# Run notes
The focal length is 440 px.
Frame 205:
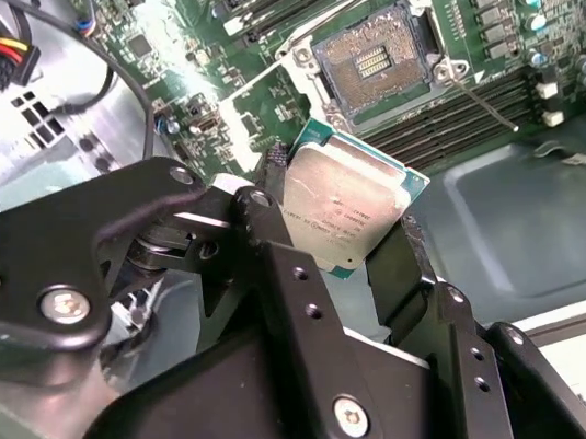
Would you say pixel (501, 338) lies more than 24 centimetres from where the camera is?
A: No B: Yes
A: No
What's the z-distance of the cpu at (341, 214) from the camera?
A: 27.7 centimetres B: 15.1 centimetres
B: 15.1 centimetres
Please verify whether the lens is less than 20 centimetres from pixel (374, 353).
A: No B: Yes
B: Yes
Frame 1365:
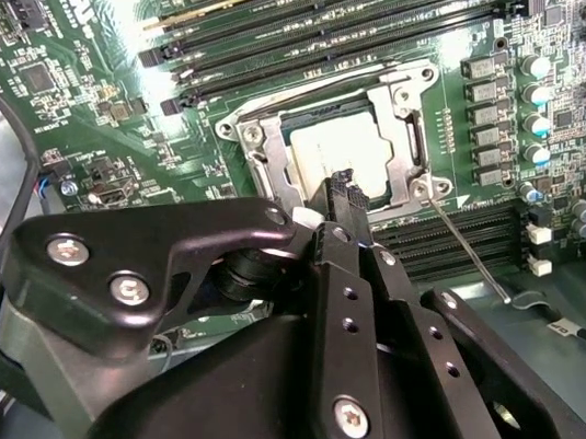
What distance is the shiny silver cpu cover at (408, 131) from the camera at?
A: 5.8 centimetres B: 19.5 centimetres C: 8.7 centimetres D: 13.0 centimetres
B: 19.5 centimetres
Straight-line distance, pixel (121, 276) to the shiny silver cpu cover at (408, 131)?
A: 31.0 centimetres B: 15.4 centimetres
B: 15.4 centimetres
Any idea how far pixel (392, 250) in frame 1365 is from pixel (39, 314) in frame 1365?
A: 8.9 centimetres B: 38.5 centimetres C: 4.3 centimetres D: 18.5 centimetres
D: 18.5 centimetres
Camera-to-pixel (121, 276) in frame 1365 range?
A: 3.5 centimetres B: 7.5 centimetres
B: 7.5 centimetres
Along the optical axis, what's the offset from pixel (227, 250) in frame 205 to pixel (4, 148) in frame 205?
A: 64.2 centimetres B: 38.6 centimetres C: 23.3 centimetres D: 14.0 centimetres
D: 14.0 centimetres
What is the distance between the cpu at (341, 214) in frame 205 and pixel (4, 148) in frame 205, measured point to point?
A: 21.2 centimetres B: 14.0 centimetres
A: 21.2 centimetres
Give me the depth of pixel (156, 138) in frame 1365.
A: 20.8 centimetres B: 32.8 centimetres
A: 20.8 centimetres
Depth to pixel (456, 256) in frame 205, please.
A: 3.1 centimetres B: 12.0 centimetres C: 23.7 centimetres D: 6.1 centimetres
C: 23.7 centimetres
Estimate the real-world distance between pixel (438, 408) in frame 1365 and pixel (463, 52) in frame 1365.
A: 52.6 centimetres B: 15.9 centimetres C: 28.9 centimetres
B: 15.9 centimetres
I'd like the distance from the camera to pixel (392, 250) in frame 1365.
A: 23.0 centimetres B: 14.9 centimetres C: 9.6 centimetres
A: 23.0 centimetres
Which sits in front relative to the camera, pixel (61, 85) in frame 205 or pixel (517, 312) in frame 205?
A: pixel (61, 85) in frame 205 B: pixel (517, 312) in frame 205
B: pixel (517, 312) in frame 205
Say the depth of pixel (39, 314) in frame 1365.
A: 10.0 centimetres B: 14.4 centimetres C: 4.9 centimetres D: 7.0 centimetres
D: 7.0 centimetres
